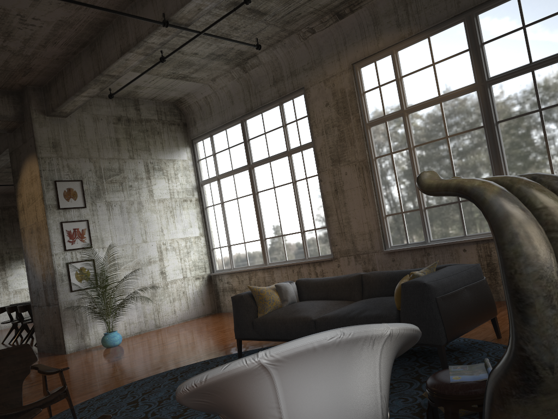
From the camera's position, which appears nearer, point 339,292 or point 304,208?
point 339,292

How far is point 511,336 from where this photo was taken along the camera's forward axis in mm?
1184

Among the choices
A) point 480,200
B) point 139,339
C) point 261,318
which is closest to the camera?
point 480,200

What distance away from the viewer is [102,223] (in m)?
10.1

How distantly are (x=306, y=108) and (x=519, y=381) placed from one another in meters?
8.74

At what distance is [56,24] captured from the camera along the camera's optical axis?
7.41 metres

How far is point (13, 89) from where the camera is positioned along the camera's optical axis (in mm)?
9536

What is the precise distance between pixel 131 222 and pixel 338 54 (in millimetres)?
5610

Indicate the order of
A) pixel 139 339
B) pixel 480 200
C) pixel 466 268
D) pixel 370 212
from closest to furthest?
pixel 480 200
pixel 466 268
pixel 370 212
pixel 139 339

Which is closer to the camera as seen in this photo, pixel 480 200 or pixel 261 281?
pixel 480 200

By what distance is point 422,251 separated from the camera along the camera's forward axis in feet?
26.2

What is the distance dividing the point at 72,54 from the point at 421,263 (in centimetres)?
703

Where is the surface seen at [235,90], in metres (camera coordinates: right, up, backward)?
(-0.97, 2.99, -10.76)

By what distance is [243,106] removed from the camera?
1066 centimetres

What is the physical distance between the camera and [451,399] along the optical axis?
8.26 ft

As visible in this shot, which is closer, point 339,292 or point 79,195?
point 339,292

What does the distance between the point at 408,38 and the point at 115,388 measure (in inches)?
268

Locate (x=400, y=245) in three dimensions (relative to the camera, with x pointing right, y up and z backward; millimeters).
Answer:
(2102, -347, -8334)

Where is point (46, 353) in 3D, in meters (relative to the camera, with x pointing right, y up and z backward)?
(-4.76, -2.62, -9.88)

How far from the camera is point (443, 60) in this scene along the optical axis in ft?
24.8

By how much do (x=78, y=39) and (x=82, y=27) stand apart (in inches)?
17.5

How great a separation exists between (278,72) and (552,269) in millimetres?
9318

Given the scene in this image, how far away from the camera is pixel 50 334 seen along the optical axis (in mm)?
9694
